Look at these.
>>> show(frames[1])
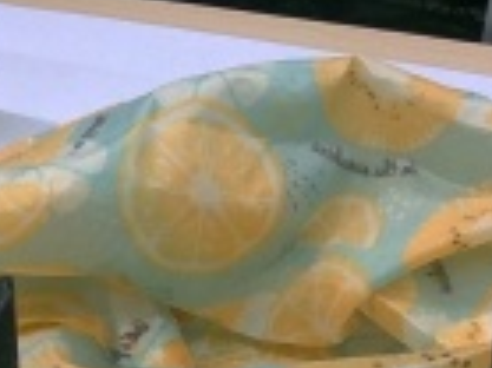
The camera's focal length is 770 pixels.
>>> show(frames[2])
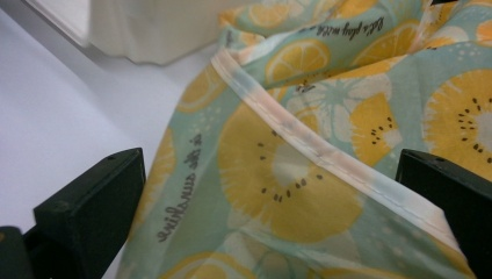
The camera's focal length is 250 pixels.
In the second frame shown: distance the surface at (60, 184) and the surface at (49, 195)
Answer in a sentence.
Between the surface at (60, 184) and the surface at (49, 195), the distance is 0.8 centimetres.
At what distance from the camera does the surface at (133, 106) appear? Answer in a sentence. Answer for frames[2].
From the lens, the surface at (133, 106) is about 18.1 centimetres away.
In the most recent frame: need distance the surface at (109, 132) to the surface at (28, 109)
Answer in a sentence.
The straight-line distance between the surface at (109, 132) and the surface at (28, 109) is 5.2 centimetres.
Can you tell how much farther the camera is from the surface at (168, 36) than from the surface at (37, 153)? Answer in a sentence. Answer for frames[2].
The difference in camera distance, the surface at (168, 36) minus the surface at (37, 153), is 5.1 centimetres.
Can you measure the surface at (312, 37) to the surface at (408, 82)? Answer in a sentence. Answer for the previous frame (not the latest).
The distance from the surface at (312, 37) to the surface at (408, 82) is 29.9 centimetres.
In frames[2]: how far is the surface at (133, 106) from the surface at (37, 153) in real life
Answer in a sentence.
The vector from the surface at (37, 153) to the surface at (133, 106) has a length of 6.3 centimetres.
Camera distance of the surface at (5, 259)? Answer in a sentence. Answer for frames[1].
The depth at the surface at (5, 259) is 19.9 centimetres.
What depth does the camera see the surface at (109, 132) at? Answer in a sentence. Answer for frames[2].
In camera coordinates, the surface at (109, 132) has a depth of 16.4 centimetres.
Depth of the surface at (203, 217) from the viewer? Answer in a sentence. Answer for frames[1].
As far as I can tell, the surface at (203, 217) is 21.9 centimetres from the camera.
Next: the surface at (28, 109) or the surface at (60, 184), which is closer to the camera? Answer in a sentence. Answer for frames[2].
Between the surface at (60, 184) and the surface at (28, 109), the nearer to the camera turns out to be the surface at (60, 184).
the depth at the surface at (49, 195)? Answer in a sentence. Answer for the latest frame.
The estimated depth of the surface at (49, 195) from the camera is 13.4 centimetres.
